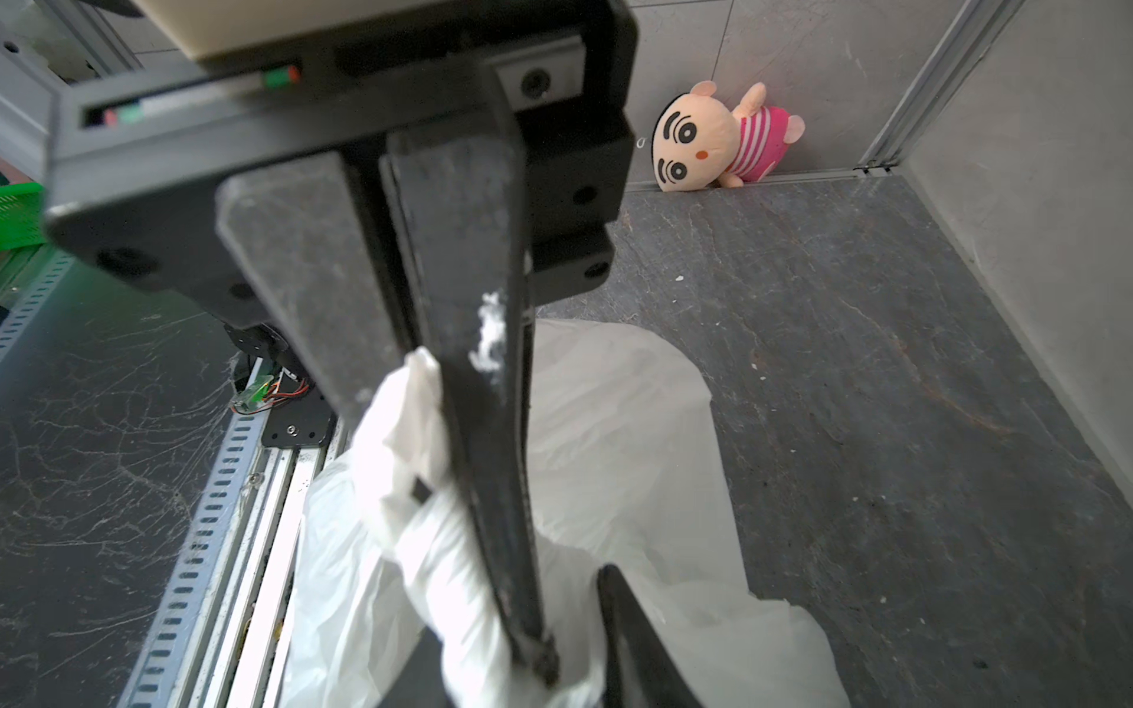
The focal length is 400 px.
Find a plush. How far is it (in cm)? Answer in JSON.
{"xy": [710, 141], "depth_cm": 50.1}
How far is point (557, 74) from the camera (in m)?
0.07
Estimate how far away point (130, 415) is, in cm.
44.3
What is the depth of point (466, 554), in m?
0.06
